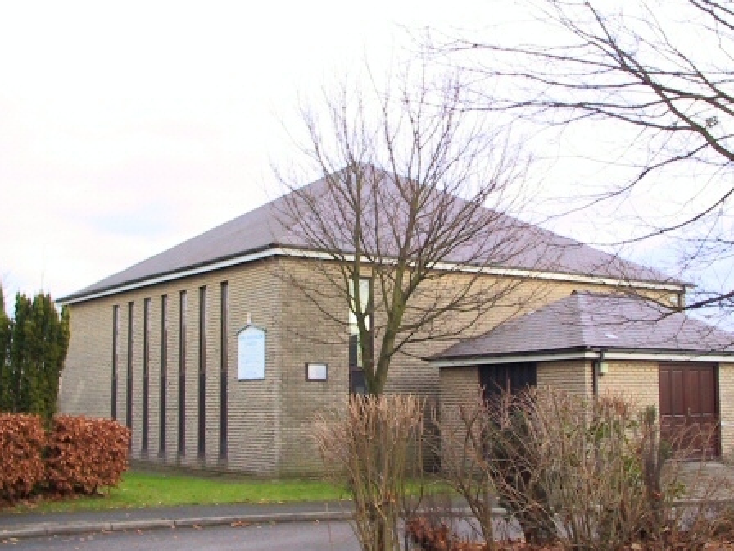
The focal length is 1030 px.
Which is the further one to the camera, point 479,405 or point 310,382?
point 310,382

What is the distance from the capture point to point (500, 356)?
24.4 meters

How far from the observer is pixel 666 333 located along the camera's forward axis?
24534 millimetres

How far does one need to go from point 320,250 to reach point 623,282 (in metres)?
11.4

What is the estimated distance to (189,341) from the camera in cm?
2882

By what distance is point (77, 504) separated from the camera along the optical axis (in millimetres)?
17716

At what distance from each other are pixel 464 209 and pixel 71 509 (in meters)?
9.08

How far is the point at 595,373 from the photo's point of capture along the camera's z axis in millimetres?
22516

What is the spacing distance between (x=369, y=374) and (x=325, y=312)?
8.94ft

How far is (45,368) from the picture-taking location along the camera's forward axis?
18.3 meters

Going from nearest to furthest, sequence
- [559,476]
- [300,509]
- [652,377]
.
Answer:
[559,476], [300,509], [652,377]

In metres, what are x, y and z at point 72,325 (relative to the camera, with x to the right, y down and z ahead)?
(-10.50, 1.78, 37.54)

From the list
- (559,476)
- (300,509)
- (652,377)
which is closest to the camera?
(559,476)

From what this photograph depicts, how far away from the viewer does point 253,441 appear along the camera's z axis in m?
24.9

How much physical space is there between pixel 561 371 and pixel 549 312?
2.99 metres

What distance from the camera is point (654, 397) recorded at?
23770mm

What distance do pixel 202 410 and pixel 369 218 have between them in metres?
7.53

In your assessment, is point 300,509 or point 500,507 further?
point 300,509

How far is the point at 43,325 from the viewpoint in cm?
1843

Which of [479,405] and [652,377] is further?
[652,377]

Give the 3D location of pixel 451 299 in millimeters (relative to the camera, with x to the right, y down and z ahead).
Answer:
(1955, 549, 23889)

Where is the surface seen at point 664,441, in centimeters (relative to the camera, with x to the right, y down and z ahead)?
(311, 174, 1073)

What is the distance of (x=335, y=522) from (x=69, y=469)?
4787 mm
